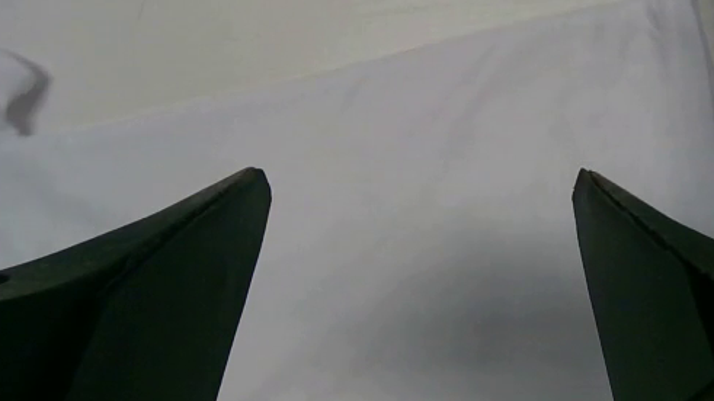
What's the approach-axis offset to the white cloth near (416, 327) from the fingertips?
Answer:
0.012 meters
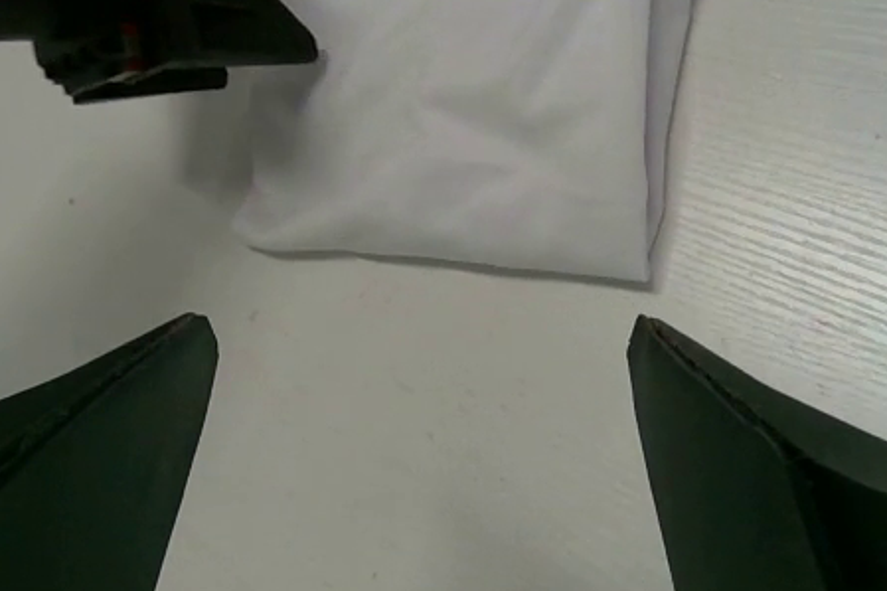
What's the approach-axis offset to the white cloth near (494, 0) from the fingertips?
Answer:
0.238 meters
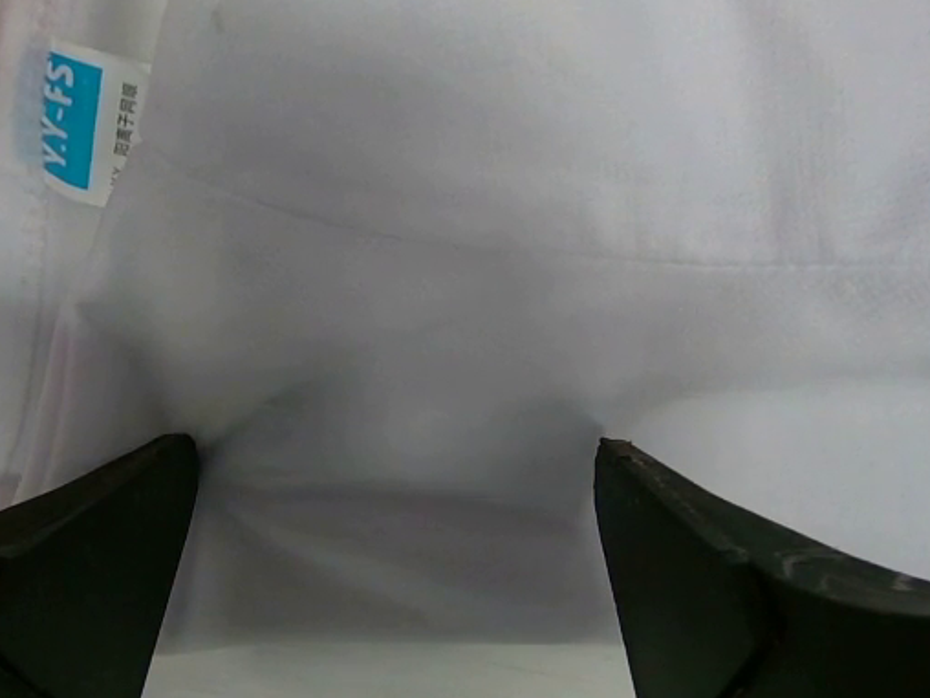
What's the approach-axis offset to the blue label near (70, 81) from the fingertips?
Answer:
0.034 meters
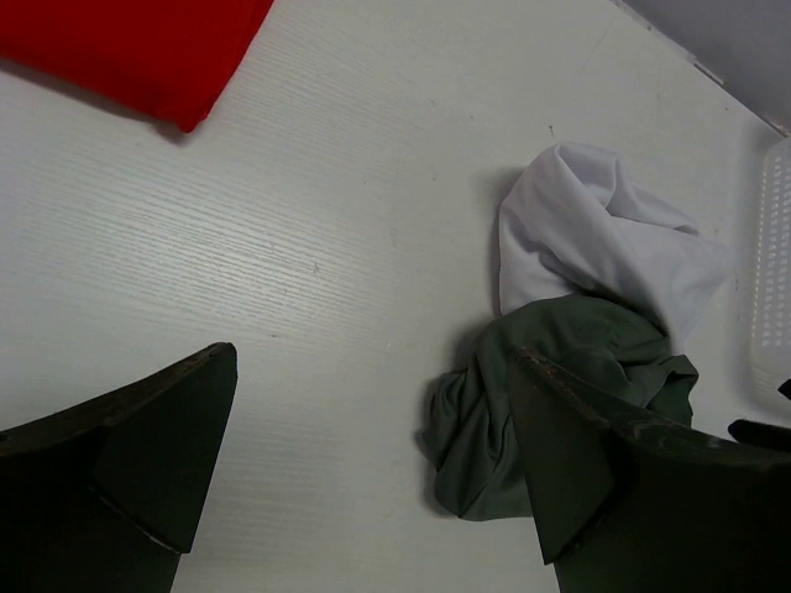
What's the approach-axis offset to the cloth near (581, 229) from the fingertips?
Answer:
0.172 meters
